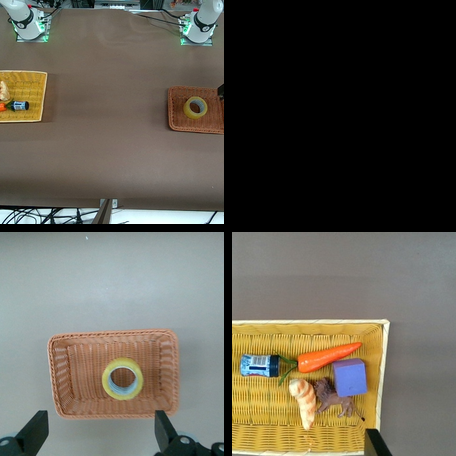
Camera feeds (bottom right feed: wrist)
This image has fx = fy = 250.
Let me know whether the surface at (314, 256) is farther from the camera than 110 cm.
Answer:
no
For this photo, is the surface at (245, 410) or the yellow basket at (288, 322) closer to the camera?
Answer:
the yellow basket at (288, 322)
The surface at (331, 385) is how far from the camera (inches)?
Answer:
21.3 in
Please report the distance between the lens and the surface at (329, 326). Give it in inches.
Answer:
18.5 in
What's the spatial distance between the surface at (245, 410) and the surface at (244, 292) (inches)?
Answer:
10.3 in
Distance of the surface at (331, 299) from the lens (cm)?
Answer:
52.7 cm
